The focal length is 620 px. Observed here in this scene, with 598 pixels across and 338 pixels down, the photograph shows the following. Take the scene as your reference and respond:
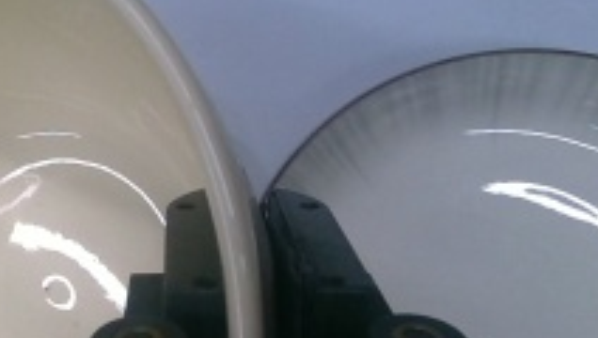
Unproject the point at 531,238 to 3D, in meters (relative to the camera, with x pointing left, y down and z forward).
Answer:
(-0.078, 0.024, 0.225)

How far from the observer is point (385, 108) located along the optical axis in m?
0.224

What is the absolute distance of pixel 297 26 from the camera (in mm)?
256

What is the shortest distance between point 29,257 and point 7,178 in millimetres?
25

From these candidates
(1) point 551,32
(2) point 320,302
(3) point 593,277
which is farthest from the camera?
(1) point 551,32

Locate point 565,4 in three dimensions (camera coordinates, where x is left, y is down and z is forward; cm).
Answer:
(-9.6, -6.0, 24.8)

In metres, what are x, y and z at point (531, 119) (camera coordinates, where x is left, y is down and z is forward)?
(-0.077, -0.016, 0.225)

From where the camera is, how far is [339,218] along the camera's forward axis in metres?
0.227

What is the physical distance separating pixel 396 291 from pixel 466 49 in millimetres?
95

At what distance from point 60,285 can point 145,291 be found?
0.101 m

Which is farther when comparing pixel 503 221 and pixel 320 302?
pixel 503 221

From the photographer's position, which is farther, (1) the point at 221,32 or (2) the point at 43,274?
(1) the point at 221,32

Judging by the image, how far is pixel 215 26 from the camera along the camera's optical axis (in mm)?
259

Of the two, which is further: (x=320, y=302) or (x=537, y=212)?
(x=537, y=212)

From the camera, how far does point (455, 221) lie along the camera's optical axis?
228mm

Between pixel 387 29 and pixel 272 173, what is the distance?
0.072 m

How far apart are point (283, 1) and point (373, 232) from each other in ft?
0.335

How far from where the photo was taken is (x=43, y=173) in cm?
17.1

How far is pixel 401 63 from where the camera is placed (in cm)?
24.8

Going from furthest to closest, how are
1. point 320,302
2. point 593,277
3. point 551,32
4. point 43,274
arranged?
point 551,32 > point 593,277 > point 43,274 > point 320,302

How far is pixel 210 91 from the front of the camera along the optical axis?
0.831 ft

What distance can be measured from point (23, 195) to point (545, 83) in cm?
17.3

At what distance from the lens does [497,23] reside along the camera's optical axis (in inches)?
9.78
